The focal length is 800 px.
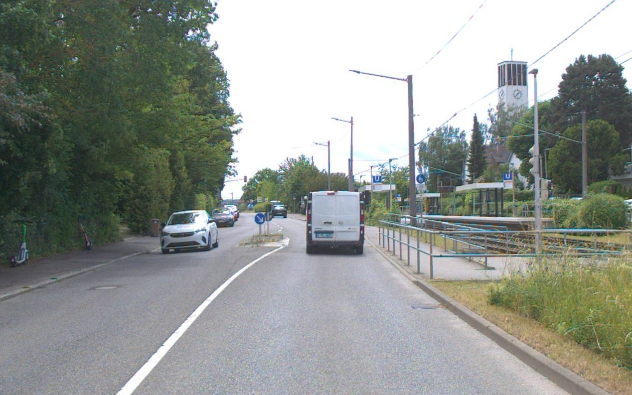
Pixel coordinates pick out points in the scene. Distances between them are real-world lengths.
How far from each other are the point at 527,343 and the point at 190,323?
444cm

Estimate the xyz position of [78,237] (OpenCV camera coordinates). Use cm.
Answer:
(-867, 140, 2944)

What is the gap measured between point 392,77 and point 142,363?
137ft

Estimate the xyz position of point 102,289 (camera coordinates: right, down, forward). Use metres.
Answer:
(-4.13, 1.69, 15.62)

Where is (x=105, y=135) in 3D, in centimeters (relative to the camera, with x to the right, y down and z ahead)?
(-683, -193, 2628)

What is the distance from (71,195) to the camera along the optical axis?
1044 inches

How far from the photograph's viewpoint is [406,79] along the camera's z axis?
48214 mm

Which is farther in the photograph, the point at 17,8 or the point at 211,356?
the point at 17,8

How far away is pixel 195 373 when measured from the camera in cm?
732

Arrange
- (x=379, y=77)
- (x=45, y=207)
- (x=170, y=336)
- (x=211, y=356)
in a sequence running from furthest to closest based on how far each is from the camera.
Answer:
(x=379, y=77) → (x=45, y=207) → (x=170, y=336) → (x=211, y=356)

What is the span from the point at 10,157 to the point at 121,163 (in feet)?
50.4

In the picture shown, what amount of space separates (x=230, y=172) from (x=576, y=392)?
62255 millimetres

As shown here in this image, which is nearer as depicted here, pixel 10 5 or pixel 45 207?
pixel 10 5

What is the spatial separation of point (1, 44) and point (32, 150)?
7.64ft

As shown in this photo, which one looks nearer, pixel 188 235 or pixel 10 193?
pixel 10 193

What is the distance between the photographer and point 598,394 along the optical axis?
639 cm

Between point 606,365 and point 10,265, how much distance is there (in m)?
17.8

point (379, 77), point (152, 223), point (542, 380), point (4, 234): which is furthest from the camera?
point (379, 77)

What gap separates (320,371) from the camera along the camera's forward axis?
7.43 m

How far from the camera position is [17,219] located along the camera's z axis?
22066mm

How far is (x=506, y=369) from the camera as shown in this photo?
7.67m

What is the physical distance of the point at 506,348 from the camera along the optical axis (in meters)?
8.76

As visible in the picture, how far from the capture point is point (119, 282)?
55.3ft
